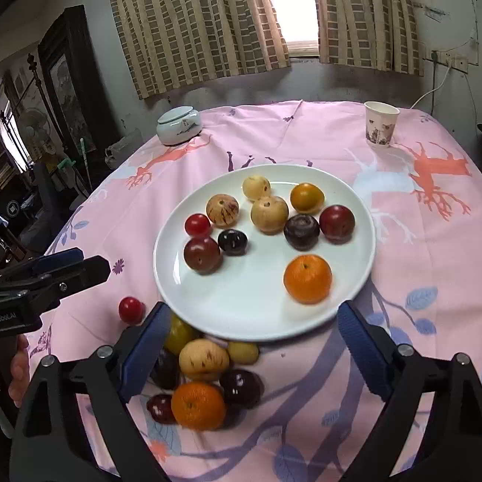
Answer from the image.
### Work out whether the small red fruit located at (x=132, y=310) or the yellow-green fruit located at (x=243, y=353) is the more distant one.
the small red fruit

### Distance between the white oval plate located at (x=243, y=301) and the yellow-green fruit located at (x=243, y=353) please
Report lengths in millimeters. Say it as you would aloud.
fifty-nine millimetres

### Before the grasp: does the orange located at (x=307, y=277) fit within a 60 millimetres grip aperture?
yes

